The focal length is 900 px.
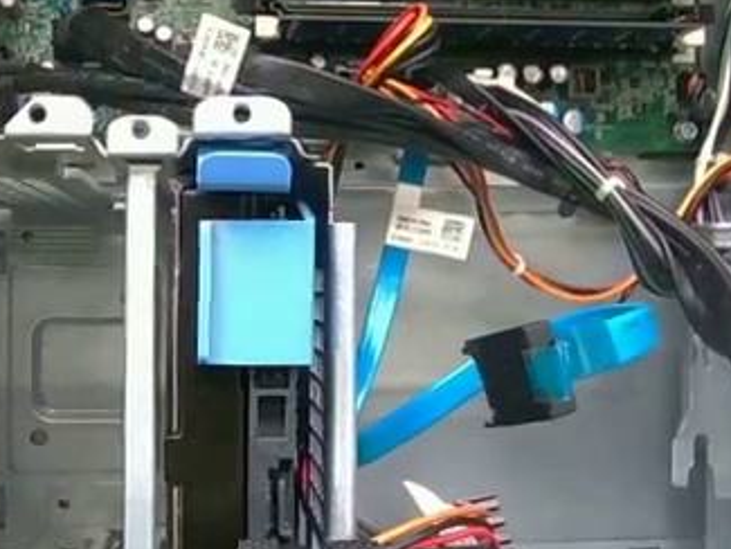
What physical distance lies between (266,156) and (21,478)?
0.196m

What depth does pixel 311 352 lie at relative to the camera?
6.40 inches

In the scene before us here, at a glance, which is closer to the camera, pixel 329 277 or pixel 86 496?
pixel 329 277

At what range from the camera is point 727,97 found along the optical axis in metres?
0.321

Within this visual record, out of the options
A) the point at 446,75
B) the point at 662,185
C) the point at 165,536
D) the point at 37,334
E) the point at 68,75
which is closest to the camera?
the point at 165,536

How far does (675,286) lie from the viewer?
0.251 meters

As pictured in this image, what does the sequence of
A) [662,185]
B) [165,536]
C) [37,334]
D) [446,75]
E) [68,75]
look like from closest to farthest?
[165,536] → [68,75] → [446,75] → [37,334] → [662,185]

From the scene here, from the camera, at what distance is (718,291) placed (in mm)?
240

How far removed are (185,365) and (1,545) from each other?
0.179 meters

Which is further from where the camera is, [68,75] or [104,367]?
[104,367]

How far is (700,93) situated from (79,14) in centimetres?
20.8

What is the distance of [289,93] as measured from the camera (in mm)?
228

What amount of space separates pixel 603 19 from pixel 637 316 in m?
0.180

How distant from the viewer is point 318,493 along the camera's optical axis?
17.3 cm

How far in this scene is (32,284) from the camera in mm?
298

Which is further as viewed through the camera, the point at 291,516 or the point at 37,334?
the point at 37,334

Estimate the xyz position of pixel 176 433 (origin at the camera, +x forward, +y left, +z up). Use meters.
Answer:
(0.162, 0.035, -0.029)

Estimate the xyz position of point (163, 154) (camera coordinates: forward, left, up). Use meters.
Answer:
(0.155, 0.036, 0.021)

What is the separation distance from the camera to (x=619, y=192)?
0.250 m

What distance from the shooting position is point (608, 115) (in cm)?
32.1

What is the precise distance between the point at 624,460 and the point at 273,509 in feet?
0.679

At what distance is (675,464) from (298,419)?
157 mm

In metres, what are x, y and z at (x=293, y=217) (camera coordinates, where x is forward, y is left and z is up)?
(0.172, 0.014, 0.011)
